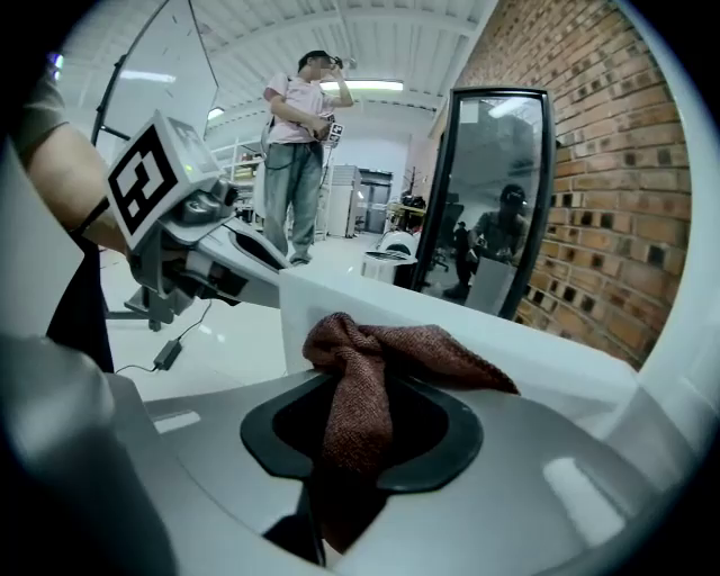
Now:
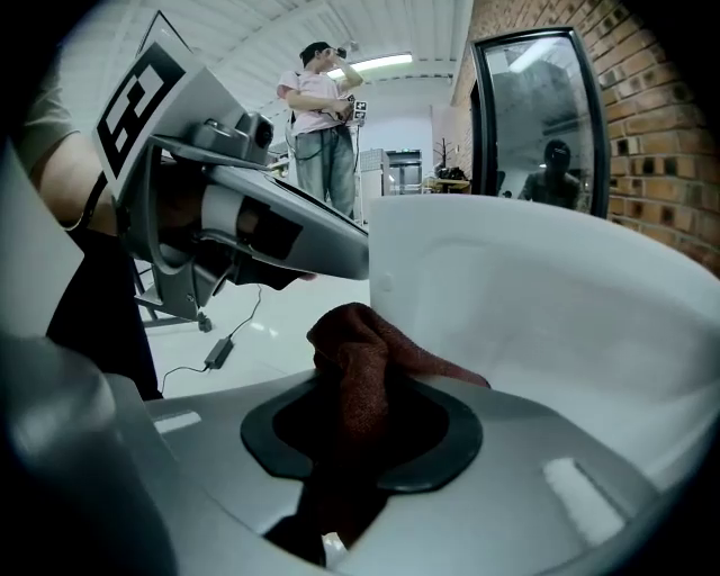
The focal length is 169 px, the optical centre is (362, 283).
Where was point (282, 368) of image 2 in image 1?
[228, 374]
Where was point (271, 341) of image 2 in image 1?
[219, 346]
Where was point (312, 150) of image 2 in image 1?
[282, 161]
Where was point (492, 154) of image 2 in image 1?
[441, 196]
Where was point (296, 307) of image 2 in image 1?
[246, 315]
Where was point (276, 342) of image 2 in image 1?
[223, 348]
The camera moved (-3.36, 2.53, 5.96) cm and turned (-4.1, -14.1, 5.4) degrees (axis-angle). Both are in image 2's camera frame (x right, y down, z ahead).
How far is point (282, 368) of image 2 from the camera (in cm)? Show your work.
In image 1: (228, 374)
Lens distortion: too large to triangulate
Depth ≈ 43.3 cm
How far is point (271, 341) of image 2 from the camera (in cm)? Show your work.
In image 1: (219, 346)
Lens distortion: too large to triangulate
Depth ≈ 53.5 cm
